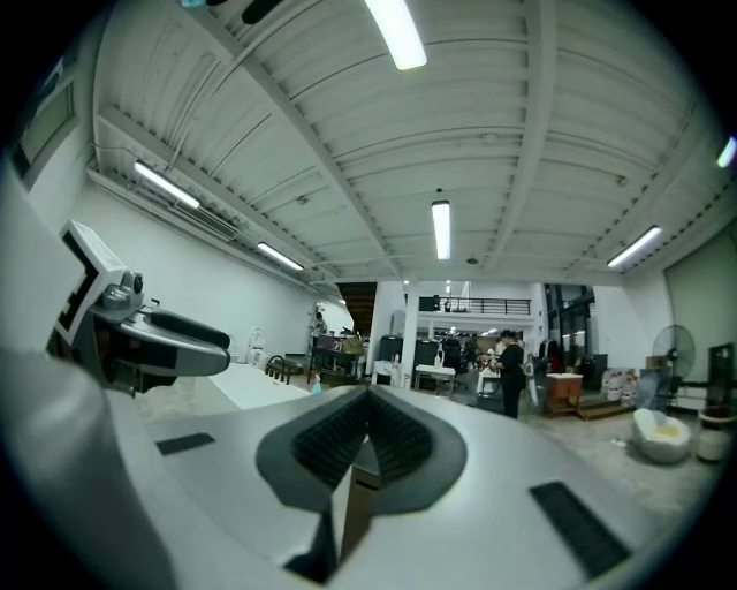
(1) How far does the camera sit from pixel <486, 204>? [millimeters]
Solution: 1751 mm.
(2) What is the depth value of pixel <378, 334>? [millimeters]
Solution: 4178 mm.
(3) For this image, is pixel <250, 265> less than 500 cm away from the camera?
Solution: Yes.
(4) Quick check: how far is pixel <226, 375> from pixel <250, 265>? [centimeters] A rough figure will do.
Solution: 334 cm.
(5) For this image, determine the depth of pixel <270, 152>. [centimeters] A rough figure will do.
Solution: 142 cm.
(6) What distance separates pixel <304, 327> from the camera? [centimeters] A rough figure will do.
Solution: 544 cm.
